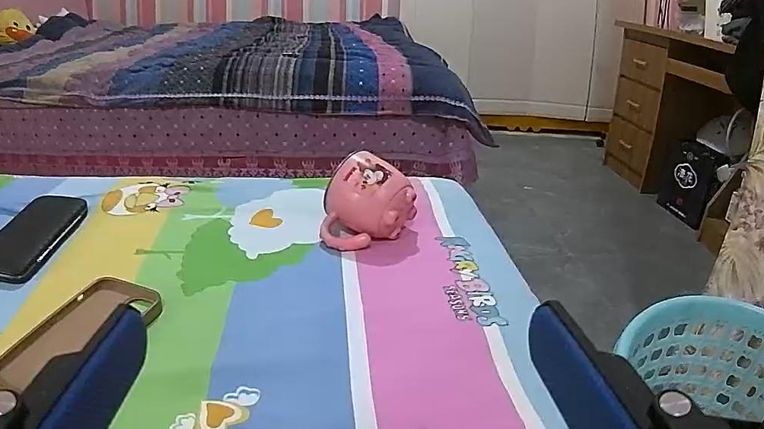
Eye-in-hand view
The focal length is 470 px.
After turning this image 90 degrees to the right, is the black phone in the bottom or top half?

top

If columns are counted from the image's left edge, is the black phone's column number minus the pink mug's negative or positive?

negative

